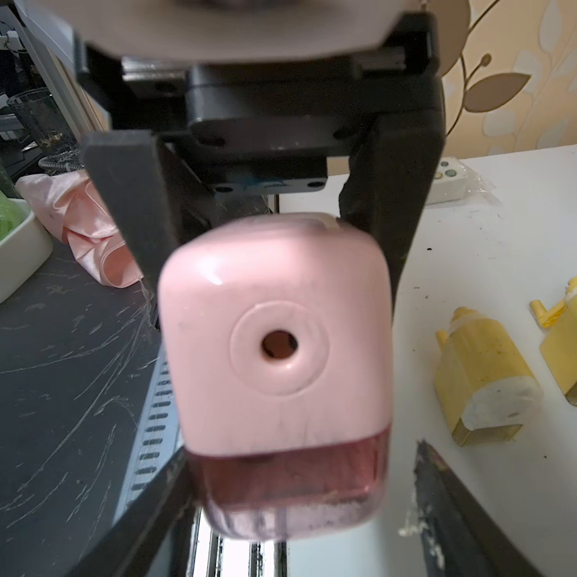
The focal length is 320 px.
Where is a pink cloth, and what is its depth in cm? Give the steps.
Location: (65, 201)
Edge pixels: (47, 175), (129, 285)
Size in pixels = √((129 − 47)² + (285 − 175)²) = 137 px
Physical size ≈ 19.6 cm
Depth = focal length × physical size ÷ size in pixels = 320 × 19.6 ÷ 137 = 45.8 cm
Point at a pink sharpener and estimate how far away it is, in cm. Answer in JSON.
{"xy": [274, 293], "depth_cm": 6.8}
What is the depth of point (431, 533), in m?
0.088
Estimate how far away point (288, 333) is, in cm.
7.4
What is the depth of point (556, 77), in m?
0.545
